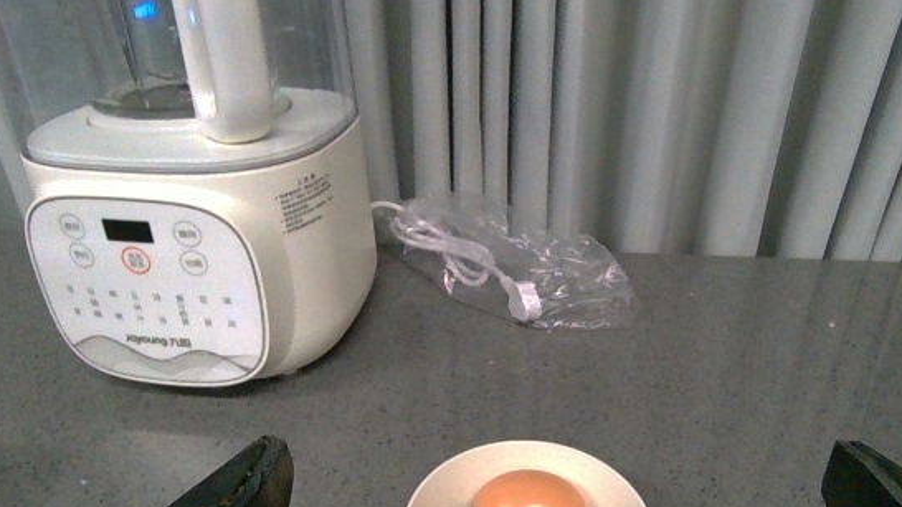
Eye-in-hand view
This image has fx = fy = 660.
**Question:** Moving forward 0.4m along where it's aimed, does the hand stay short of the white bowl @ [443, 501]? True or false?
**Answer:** false

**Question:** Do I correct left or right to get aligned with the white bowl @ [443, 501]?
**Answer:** Looks like left.

